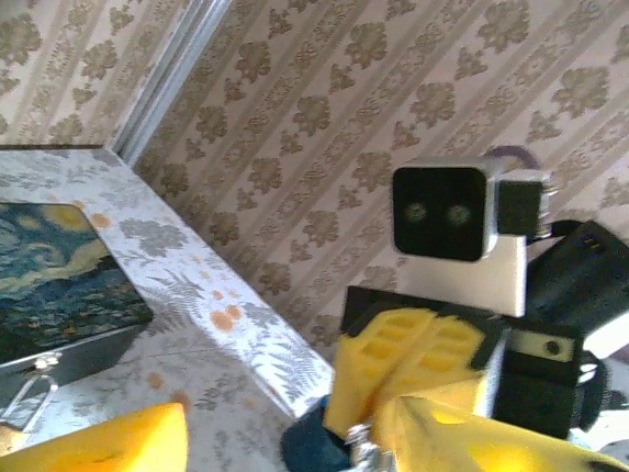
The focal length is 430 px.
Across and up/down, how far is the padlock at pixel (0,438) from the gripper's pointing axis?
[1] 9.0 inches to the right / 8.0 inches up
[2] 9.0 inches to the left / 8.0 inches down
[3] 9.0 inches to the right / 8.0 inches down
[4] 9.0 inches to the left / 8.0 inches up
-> 2
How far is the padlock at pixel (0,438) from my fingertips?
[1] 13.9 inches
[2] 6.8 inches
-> 1
